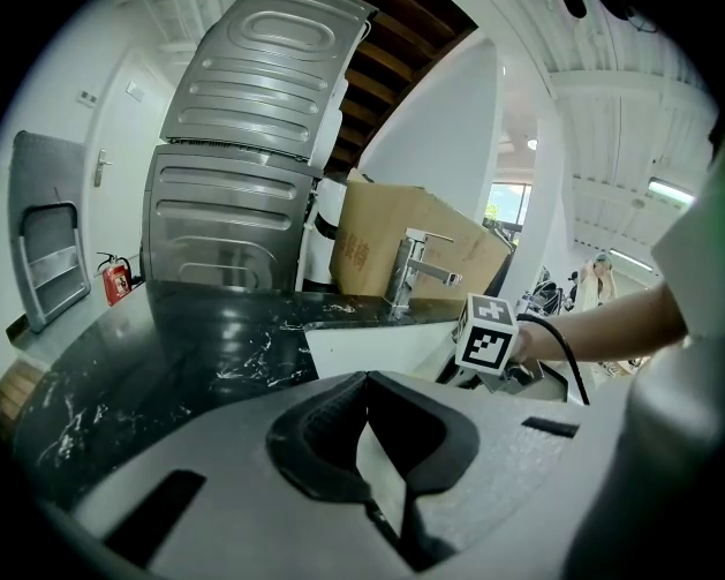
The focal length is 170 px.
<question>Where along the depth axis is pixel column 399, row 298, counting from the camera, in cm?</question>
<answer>37.4 cm or so.</answer>
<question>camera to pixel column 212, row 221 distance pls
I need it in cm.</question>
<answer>It's 38.3 cm away.</answer>
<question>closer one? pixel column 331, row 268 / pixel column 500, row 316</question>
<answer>Pixel column 500, row 316, it seems.</answer>
